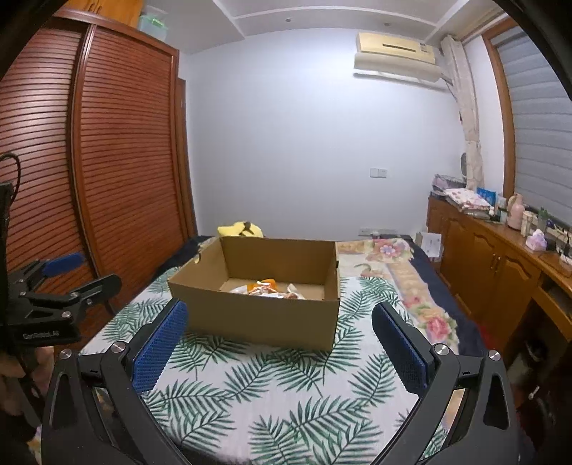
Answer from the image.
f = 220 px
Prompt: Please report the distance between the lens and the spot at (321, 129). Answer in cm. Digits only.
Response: 188.8

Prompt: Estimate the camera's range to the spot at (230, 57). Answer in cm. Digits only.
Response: 171.7

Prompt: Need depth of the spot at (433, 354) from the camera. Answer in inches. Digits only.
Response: 2.5

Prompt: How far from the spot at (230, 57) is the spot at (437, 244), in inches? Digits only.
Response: 110.4

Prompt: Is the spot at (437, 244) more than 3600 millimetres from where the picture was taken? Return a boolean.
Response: False

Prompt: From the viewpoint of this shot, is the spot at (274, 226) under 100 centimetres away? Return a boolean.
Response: False

